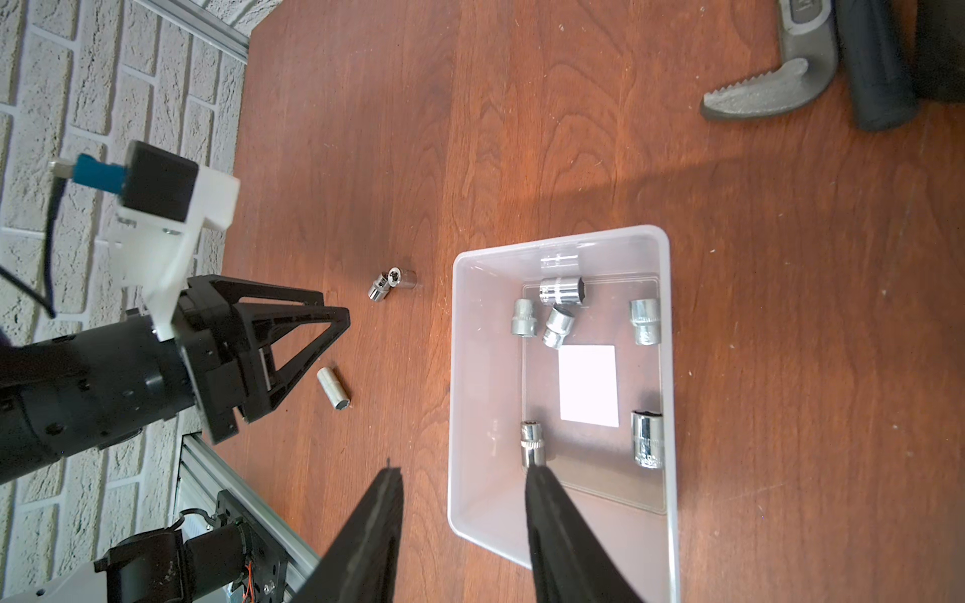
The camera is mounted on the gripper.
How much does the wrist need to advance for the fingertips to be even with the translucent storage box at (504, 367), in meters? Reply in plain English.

The gripper's remaining advance to be level with the translucent storage box at (504, 367) is 0.123m.

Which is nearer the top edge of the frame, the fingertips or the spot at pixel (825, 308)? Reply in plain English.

The spot at pixel (825, 308) is nearer the top of the frame than the fingertips.

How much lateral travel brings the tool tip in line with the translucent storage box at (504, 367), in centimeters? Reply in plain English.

In the left-right direction, the translucent storage box at (504, 367) is displaced from the claw by 2.4cm right.

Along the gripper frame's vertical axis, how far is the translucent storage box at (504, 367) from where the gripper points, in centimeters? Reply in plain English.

The up/down offset of the translucent storage box at (504, 367) from the tool axis, in gripper coordinates, is 5.5cm down.

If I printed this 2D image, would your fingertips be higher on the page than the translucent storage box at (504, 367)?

No.

